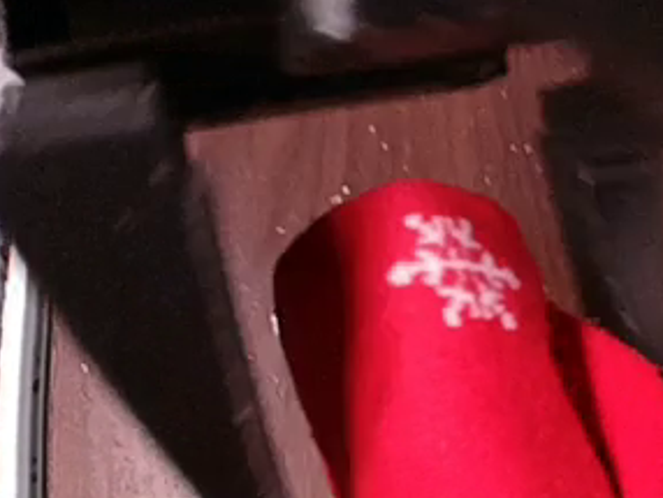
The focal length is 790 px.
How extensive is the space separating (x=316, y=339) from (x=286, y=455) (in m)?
0.190

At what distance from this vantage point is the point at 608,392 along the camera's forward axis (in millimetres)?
92

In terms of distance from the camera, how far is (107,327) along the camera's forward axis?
0.073 metres

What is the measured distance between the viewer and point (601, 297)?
0.417ft

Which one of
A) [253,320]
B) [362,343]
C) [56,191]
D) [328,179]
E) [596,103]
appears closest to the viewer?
[56,191]

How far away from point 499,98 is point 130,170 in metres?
0.277

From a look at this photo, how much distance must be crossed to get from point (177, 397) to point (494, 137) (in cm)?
25.9

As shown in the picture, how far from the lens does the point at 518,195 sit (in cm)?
30.4

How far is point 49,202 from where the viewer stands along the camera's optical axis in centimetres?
6.7

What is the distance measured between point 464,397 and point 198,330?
28 mm

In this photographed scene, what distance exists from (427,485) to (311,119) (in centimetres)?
26.6

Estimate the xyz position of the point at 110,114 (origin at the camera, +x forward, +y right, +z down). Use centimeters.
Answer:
(6.6, -1.9, -1.1)

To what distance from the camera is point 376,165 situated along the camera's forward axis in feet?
1.040

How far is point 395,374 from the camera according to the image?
8.3cm

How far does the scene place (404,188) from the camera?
0.095 m

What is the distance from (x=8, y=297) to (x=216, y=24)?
261mm

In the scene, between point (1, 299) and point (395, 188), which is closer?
point (395, 188)

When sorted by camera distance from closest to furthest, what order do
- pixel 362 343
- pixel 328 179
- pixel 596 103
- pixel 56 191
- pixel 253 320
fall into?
pixel 56 191 < pixel 362 343 < pixel 596 103 < pixel 253 320 < pixel 328 179

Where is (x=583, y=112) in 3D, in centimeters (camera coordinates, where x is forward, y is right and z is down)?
(12.8, 4.3, -2.4)

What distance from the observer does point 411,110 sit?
32.7cm

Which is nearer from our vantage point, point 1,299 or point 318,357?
point 318,357

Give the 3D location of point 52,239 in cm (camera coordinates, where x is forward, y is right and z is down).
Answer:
(6.8, -2.5, -0.1)

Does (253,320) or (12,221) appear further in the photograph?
(253,320)
